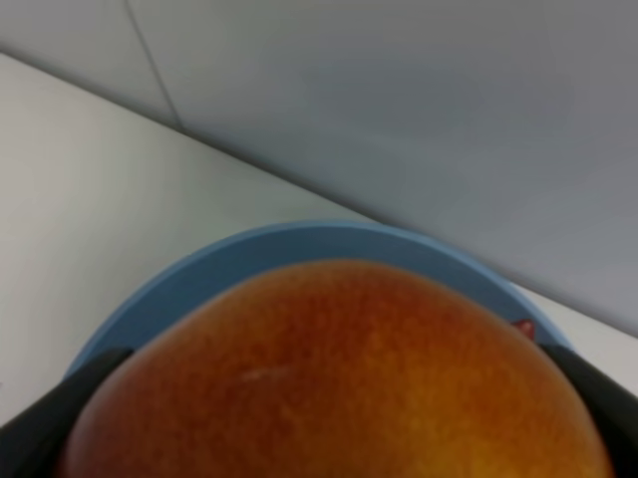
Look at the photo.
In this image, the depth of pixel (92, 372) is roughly 0.103 m.
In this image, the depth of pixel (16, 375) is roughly 0.323 m.
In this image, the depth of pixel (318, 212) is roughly 0.355 m.
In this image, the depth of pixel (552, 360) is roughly 0.109 m.
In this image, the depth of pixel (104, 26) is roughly 0.308 m.
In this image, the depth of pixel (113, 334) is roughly 0.238 m.
